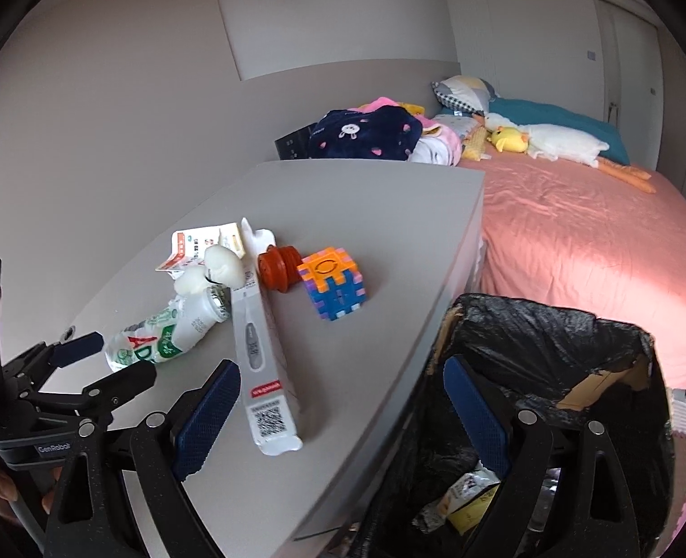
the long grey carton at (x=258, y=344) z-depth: 0.18m
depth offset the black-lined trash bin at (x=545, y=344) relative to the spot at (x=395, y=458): 0.07m
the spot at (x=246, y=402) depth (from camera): 0.15m
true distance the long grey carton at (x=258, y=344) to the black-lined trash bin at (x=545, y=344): 0.33m
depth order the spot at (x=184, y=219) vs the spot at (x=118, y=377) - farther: The spot at (x=184, y=219)
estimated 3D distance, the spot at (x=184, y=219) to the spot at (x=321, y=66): 0.61m
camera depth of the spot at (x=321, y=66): 0.65m
